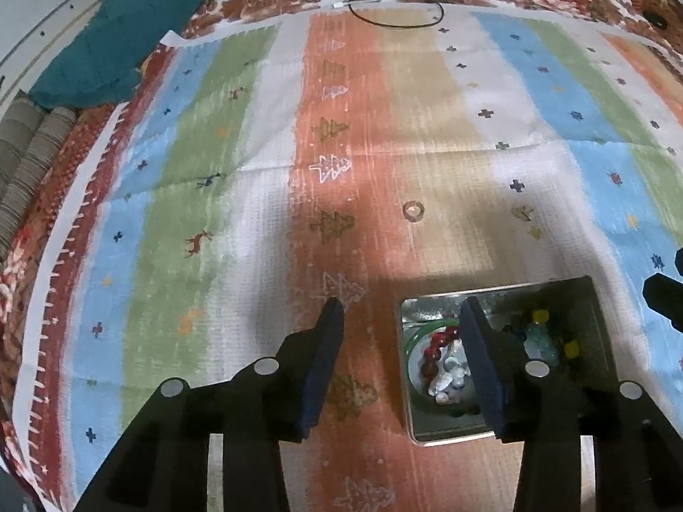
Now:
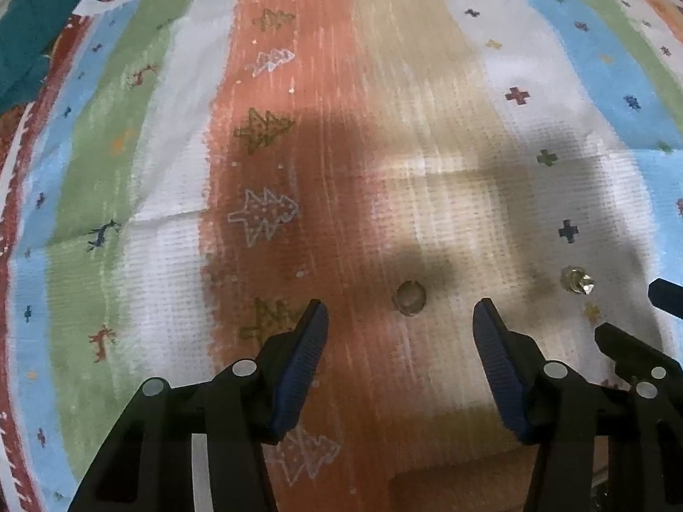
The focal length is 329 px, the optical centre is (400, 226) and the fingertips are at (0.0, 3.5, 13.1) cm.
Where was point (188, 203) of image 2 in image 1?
[282, 161]
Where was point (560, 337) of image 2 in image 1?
[512, 244]
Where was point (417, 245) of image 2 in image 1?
[419, 188]
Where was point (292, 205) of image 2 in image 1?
[348, 163]
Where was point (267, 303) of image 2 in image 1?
[328, 212]
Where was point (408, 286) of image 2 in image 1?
[413, 207]
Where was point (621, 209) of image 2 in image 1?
[556, 175]
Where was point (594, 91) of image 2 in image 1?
[543, 109]
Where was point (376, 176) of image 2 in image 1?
[396, 152]
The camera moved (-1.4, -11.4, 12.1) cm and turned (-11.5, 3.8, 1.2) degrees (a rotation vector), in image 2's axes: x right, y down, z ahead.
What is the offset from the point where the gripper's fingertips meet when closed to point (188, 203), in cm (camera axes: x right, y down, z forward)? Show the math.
Match in image 1: (282, 161)
Lens distortion: large, but it has little effect on this depth
Without the rotation = (282, 161) rotated by (11.5, -3.8, -1.2) degrees = (246, 89)
Shift in y = 89 − 203 = -114 px
Pixels from centre = 89 − 226 = -137 px
Depth = (focal length × move down − pixels from centre × move ahead) / shift = (329 × (-11.4) − (-137) × 12.1) / (-114) = (-3750.6 − (-1657.7)) / (-114) = -2092.9 / (-114) = 18.4 cm
Right of the camera ≈ -14.1 cm
Down from the camera ≈ -1.6 cm
Offset = (right, down, depth) − fingertips = (-14.1, -1.6, 18.4) − (0.0, 3.5, 13.1) = (-14.1, -5.1, 5.3) cm
If I closed now, would that point be between the fingertips? no
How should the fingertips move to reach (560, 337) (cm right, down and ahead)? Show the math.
Match in image 1: (512, 244)
Lens distortion: too large to triangulate
Depth ≈ 17.6 cm
Right of the camera ≈ 9.7 cm
Down from the camera ≈ 6.8 cm
Offset = (right, down, depth) − fingertips = (9.7, 6.8, 17.6) − (0.0, 3.5, 13.1) = (9.7, 3.3, 4.5) cm
If I closed now, would that point be between the fingertips? no
